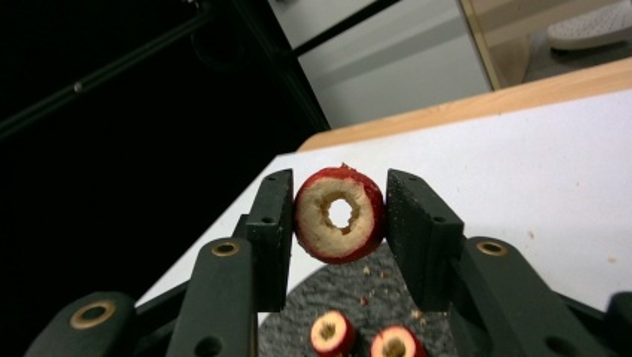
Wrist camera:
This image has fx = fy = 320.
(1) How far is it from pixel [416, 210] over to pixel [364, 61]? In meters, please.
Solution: Approximately 1.760 m.
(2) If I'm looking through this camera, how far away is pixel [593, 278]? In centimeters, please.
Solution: Maybe 17.0 cm.
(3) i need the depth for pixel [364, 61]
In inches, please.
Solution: Roughly 67.2 in from the viewpoint.
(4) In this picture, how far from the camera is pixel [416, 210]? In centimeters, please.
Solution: Depth: 8.3 cm.
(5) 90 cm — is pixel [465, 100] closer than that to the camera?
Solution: Yes.
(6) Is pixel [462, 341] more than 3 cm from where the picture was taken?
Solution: Yes.
